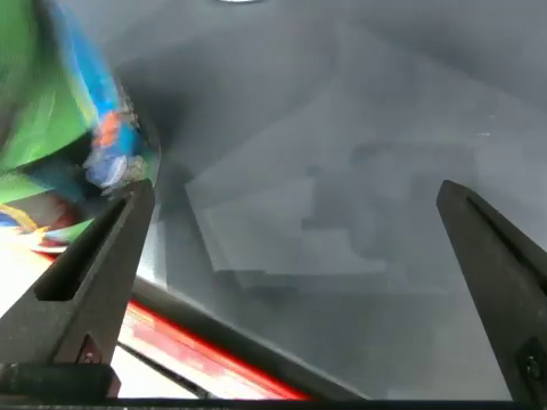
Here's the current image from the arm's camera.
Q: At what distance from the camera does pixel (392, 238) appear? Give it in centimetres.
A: 14.1 cm
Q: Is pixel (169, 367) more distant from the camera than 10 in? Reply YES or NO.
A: NO
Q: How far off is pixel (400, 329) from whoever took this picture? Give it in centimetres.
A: 13.2 cm
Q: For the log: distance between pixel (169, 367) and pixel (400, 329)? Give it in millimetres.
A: 89 mm
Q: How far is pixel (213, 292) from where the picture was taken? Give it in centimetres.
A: 13.2 cm
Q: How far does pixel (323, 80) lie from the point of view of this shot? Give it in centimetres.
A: 15.7 cm
